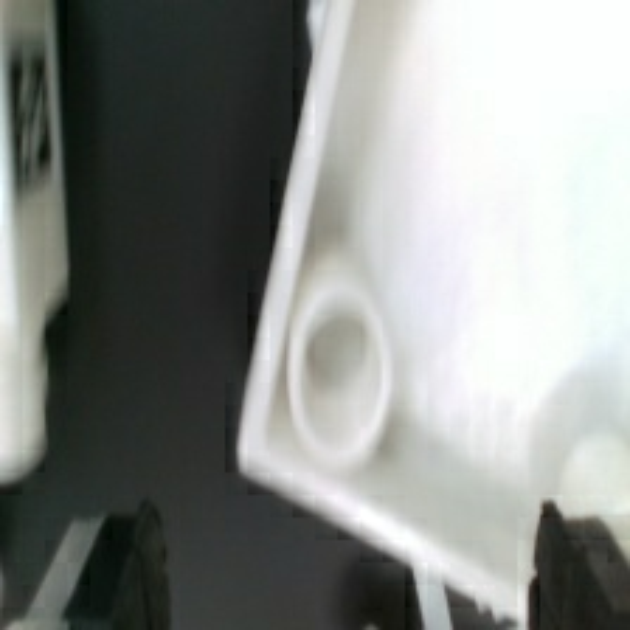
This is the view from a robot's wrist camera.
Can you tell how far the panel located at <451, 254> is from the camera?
16.8 centimeters
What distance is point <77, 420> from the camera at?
17.7 centimeters
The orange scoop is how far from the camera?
no orange scoop visible
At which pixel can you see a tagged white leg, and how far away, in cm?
<23, 254>, 14.4 centimeters
